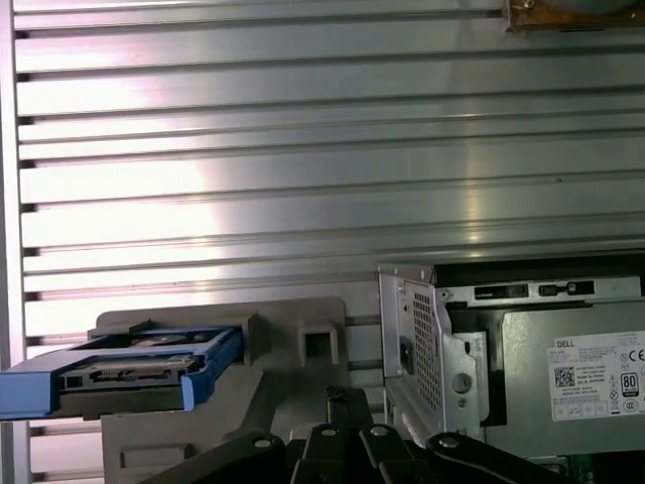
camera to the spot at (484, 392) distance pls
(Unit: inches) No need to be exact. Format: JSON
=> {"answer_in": 7}
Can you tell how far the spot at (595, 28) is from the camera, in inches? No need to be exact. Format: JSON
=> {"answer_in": 15}
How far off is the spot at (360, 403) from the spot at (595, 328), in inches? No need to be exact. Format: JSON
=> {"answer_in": 6}
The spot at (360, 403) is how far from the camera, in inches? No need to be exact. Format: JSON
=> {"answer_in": 6}
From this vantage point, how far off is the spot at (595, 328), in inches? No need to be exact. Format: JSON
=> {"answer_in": 8}
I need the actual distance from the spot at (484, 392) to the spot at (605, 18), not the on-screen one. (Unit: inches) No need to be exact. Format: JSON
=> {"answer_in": 15}
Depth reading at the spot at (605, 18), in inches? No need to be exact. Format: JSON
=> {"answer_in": 14}
